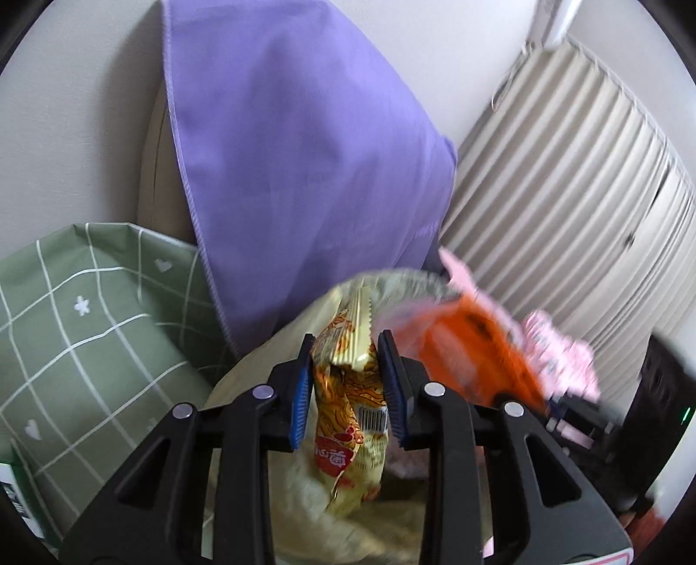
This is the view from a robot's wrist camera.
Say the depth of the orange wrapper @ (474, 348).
~15.1 cm
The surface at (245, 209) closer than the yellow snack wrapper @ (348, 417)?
Nope
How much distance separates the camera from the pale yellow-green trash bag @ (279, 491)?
~8.2 cm
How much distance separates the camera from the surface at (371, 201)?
~22.9 cm
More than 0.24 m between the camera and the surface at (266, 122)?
Nope
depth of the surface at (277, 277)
~18.8 cm
